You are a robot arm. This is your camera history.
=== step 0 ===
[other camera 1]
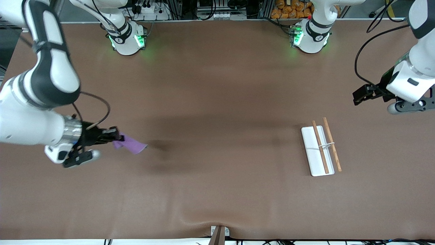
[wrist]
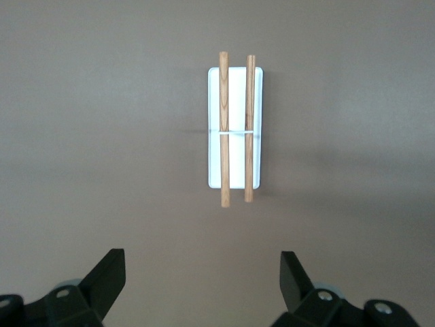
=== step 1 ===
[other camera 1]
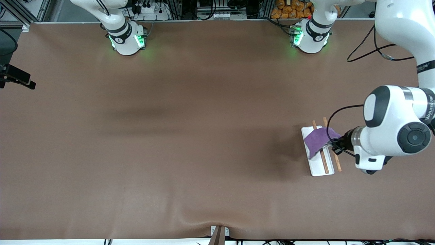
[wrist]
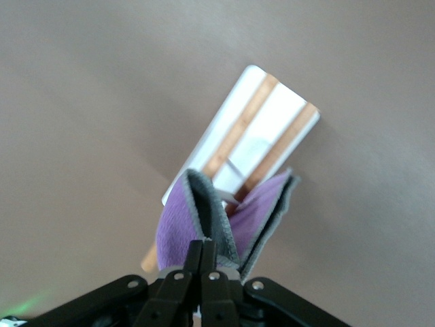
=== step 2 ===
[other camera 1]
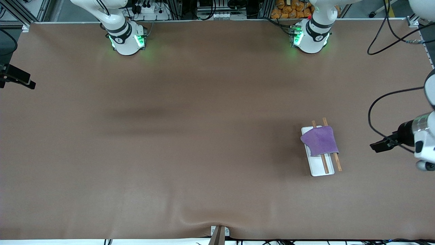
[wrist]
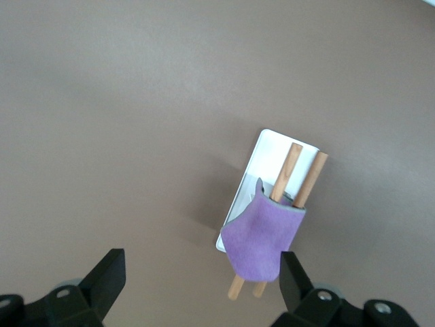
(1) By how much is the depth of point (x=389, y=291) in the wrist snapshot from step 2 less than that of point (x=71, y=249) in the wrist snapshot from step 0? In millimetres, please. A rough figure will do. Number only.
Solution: 110
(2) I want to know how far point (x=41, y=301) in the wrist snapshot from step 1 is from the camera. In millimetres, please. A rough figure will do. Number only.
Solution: 543
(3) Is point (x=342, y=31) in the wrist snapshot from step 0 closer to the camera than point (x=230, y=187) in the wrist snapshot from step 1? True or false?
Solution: false
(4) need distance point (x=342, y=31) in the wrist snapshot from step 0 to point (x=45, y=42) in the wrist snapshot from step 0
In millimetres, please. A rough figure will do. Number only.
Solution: 589
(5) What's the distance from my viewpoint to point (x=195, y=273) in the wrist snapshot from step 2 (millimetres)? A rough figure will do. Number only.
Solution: 520
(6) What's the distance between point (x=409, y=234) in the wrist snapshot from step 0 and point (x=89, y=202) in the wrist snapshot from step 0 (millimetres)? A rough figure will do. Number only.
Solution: 693
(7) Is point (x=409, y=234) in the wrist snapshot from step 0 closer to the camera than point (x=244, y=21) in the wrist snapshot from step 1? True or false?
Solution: false
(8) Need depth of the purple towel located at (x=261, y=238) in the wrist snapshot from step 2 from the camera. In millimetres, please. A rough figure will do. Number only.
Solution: 351
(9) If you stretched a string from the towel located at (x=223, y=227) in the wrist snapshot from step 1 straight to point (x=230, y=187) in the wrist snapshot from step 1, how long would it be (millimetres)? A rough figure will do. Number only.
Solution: 200
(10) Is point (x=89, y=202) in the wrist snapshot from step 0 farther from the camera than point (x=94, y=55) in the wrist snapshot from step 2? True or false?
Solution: true
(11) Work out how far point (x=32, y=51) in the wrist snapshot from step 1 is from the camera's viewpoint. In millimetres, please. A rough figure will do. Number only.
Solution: 386
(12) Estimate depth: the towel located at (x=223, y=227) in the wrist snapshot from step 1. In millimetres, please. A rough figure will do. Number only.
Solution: 171
